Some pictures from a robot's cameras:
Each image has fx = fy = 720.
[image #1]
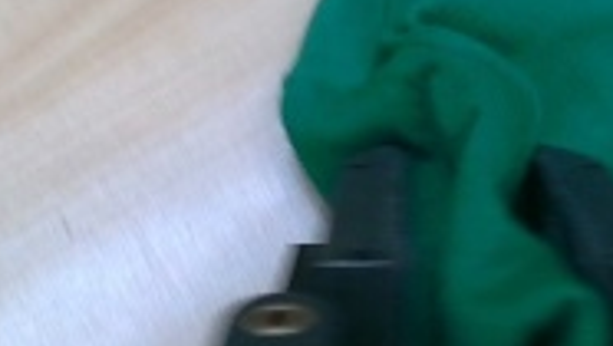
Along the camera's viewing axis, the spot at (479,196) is 3.7 inches out.
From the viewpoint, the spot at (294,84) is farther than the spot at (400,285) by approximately 1.4 inches.
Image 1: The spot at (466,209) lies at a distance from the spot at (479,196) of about 0.1 inches.
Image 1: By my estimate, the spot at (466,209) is 3.6 inches from the camera.
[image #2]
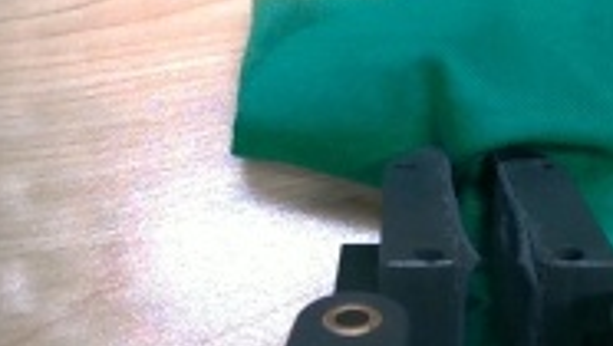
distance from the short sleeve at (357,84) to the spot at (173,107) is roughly 1.6 inches
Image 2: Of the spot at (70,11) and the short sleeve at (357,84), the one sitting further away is the spot at (70,11).
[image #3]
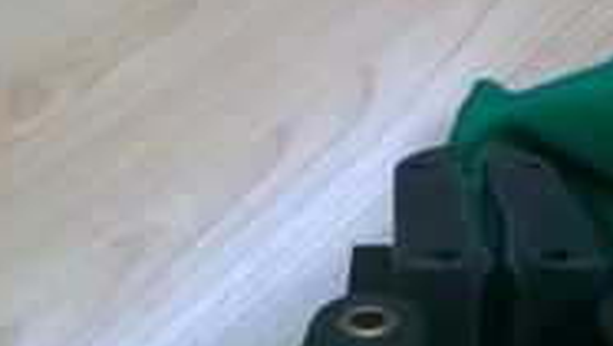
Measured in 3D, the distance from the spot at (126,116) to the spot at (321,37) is 2.4 inches.
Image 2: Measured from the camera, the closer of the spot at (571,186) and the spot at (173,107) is the spot at (571,186).
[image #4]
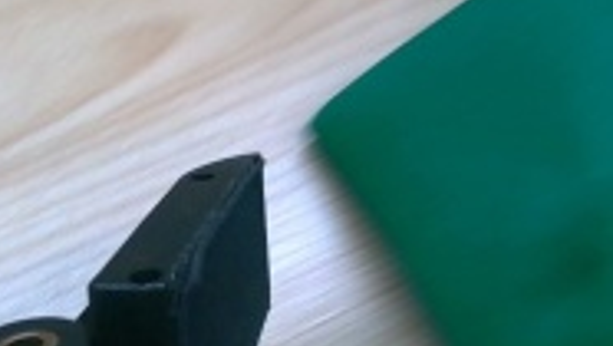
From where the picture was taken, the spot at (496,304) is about 4.9 inches away.
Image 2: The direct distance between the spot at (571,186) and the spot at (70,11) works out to 3.8 inches.
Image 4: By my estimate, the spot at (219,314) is 3.2 inches from the camera.
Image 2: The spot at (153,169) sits 4.8 inches from the camera.
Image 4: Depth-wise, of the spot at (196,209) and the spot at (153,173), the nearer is the spot at (196,209).
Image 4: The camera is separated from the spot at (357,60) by 6.3 inches.
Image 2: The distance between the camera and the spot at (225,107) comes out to 5.0 inches.
